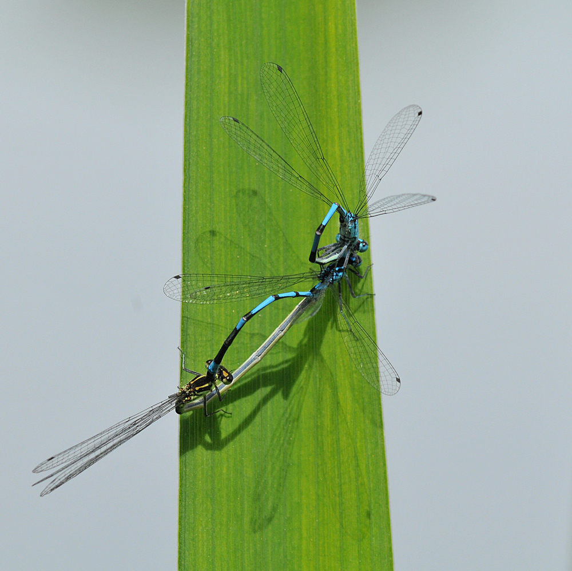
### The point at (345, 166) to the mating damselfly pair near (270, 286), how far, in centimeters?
1.7

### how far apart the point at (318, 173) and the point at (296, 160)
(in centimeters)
0.3

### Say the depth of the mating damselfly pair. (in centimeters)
6.5

